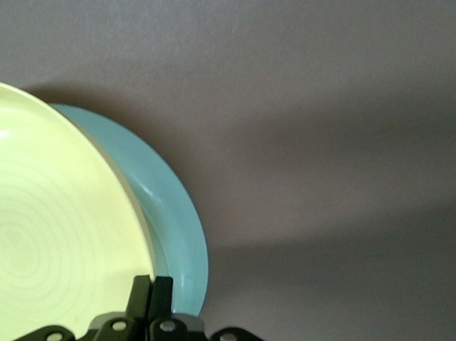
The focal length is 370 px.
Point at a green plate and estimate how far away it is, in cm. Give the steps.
Pixel: (168, 221)
Edges: (99, 115), (205, 293)
Span in the image = √((205 − 99)² + (293 − 115)²) = 207 px
Physical span ≈ 11.4 cm
Depth = focal length × physical span ÷ span in the image = 370 × 11.4 ÷ 207 = 20.4 cm
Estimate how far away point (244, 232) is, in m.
0.19
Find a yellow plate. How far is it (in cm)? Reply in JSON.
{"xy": [5, 231], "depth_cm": 19.6}
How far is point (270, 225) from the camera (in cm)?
18.9
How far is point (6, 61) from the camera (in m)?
0.20
